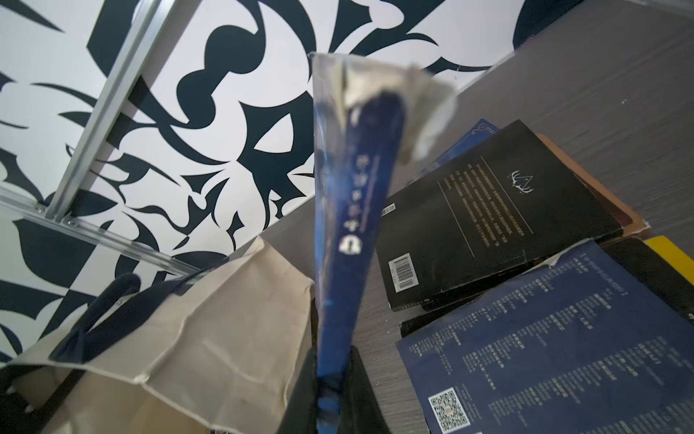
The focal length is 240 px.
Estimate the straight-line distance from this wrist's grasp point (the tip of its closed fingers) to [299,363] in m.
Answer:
0.25

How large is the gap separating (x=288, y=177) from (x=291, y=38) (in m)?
0.28

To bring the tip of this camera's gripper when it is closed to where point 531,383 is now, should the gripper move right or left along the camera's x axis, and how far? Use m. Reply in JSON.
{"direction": "right", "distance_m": 0.146}

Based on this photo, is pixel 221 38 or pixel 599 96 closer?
pixel 599 96

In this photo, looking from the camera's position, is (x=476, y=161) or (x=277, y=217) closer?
(x=476, y=161)

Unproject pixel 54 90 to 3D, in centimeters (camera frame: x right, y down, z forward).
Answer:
(-51.6, -22.2, 44.7)

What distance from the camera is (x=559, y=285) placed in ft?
0.62

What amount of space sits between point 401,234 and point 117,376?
29.8cm

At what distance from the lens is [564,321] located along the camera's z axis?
7.12 inches

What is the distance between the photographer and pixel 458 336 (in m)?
0.22

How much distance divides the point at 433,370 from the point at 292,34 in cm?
48.2

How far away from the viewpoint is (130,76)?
1.364 ft

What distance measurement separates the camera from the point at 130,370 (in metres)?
0.19

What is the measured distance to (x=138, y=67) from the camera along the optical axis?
0.41 meters

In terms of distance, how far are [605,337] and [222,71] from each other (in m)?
0.58

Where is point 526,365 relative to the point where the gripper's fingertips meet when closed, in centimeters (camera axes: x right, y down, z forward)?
(14.6, 5.4, 9.0)

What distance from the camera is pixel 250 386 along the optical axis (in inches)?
10.11

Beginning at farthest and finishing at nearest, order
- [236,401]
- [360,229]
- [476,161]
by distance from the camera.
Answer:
[476,161]
[236,401]
[360,229]

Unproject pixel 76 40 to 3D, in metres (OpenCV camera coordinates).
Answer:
(-0.423, -0.273, 0.397)

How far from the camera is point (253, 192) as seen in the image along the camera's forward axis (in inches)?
25.65

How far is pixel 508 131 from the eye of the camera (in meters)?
0.28

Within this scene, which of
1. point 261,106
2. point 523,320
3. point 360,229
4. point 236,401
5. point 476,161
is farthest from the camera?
point 261,106

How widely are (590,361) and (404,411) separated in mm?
186

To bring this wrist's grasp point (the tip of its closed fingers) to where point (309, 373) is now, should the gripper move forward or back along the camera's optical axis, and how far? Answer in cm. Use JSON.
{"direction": "back", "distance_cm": 1.9}

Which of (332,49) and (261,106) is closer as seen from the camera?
(332,49)

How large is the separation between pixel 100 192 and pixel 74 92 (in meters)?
0.28

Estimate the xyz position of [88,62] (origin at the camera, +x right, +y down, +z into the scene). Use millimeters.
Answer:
(-426, -253, 420)
